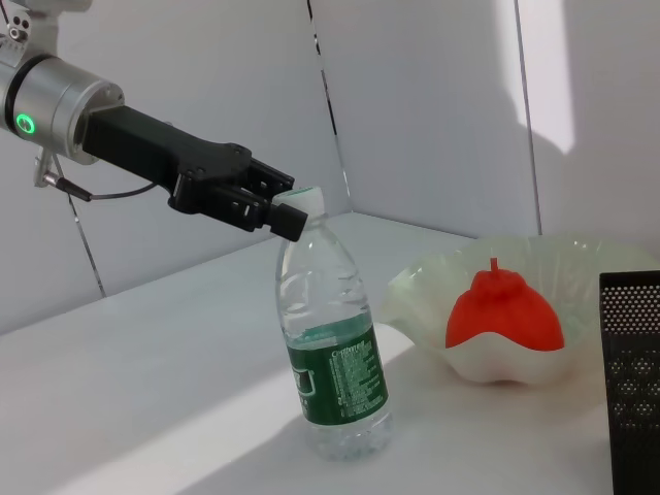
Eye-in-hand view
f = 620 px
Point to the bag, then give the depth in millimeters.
The camera can't see the bag from here.
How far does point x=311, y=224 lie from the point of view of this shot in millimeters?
376 mm
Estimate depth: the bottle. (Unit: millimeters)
385 mm
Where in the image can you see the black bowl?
I can't see the black bowl here.
